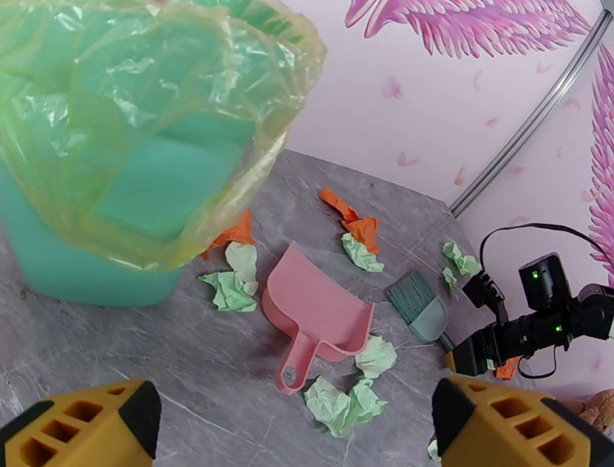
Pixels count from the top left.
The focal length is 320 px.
What depth does the camera see pixel (165,63) at? I need it in centimeters. Leave out the unit. 9.5
What's the distance between pixel (356,213) and pixel (422,84)? I need it in centimeters. Leave out the unit. 30.9
Compute the depth of pixel (422,390) in camera coordinates. I need it in centimeters. Leave out the unit. 38.7
Which is farther away in this picture, pixel (356,213) or pixel (500,206)? pixel (500,206)
Tell me the distance from the camera to pixel (558,134). I need it in centimeters. Leave out the unit. 62.8
What is the distance between the camera and pixel (269,182)? I need it in centimeters. Leave out the unit. 51.1
